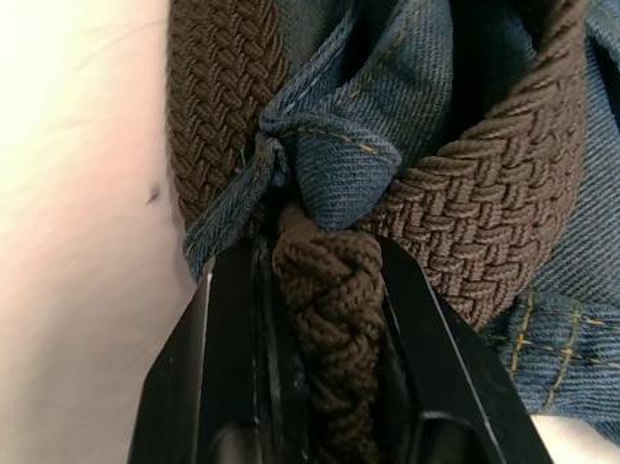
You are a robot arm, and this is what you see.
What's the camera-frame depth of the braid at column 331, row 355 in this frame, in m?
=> 0.063 m
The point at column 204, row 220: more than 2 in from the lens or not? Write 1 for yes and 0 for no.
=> 1
